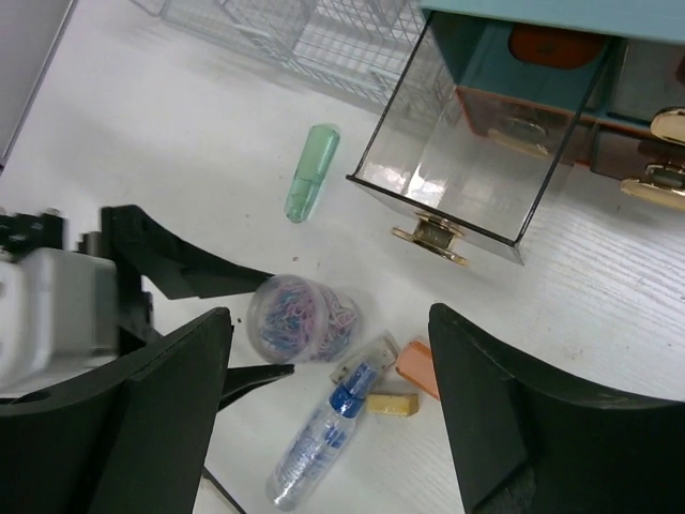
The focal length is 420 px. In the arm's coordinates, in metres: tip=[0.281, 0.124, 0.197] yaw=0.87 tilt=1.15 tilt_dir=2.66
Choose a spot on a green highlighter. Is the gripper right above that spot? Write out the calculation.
Green highlighter: pixel (324, 136)
Where the gripper would land: (444, 334)
Gap right in the picture ≈ -0.086 m
Gap up in the picture ≈ 0.167 m
Picture right, in the arm's axes = (cos(yaw), sin(yaw)) = (cos(0.87), sin(0.87)) = (0.645, 0.764)
Picture up, in the arm's axes = (-sin(yaw), cos(yaw)) = (-0.764, 0.645)
Move = gap right × picture right + gap up × picture up = -0.086 × (0.645, 0.764) + 0.167 × (-0.764, 0.645) = (-0.183, 0.042) m
New position = tip + move = (0.281, 0.124) + (-0.183, 0.042) = (0.098, 0.166) m
Length of the move = √((-0.183)² + 0.042²) = 0.188 m
Lined up (within 0.02 m)? 0.188 ≥ 0.02, so no
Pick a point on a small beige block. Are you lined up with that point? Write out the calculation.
Small beige block: pixel (379, 402)
Where the gripper would land: (444, 334)
Gap right in the picture ≈ -0.044 m
Gap up in the picture ≈ -0.047 m
Picture right, in the arm's axes = (cos(yaw), sin(yaw)) = (cos(0.87), sin(0.87)) = (0.645, 0.764)
Picture up, in the arm's axes = (-sin(yaw), cos(yaw)) = (-0.764, 0.645)
Move = gap right × picture right + gap up × picture up = -0.044 × (0.645, 0.764) + (-0.047) × (-0.764, 0.645) = (0.008, -0.064) m
New position = tip + move = (0.281, 0.124) + (0.008, -0.064) = (0.289, 0.060) m
Length of the move = √(0.008² + (-0.064)²) = 0.064 m
Lined up (within 0.02 m)? 0.064 ≥ 0.02, so no
